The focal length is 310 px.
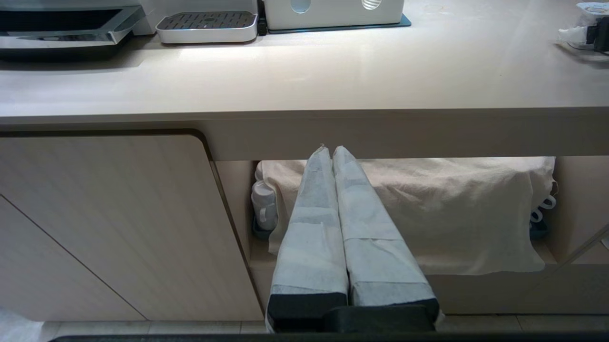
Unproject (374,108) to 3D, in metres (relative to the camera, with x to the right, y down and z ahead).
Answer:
(0.098, -0.092, 0.436)

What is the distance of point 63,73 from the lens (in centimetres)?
53.3

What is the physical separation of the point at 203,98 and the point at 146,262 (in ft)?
1.648

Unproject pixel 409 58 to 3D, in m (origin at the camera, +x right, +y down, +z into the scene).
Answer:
(0.181, -0.200, 0.538)

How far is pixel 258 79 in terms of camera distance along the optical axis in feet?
1.639

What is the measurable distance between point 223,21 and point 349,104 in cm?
33.9

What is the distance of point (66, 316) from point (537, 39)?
5.013ft

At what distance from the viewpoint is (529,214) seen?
751 mm

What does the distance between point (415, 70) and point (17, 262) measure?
102.0 centimetres

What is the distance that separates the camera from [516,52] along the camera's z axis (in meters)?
0.550

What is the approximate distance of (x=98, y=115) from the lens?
0.445m

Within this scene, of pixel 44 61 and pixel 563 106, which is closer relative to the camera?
pixel 563 106

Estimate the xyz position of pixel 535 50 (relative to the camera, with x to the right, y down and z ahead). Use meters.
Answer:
(0.410, -0.221, 0.552)

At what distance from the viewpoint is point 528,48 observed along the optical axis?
558mm

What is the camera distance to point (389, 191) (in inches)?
29.73

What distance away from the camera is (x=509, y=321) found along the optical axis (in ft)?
3.448

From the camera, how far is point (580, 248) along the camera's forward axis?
743 millimetres

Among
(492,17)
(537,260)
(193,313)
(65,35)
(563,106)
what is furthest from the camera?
(193,313)

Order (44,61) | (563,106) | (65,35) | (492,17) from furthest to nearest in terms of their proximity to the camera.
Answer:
(492,17) > (44,61) > (65,35) > (563,106)

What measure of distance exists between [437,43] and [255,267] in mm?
665

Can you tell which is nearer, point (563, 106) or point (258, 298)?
point (563, 106)

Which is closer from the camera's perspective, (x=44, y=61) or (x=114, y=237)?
(x=44, y=61)

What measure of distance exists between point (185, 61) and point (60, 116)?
0.696 ft
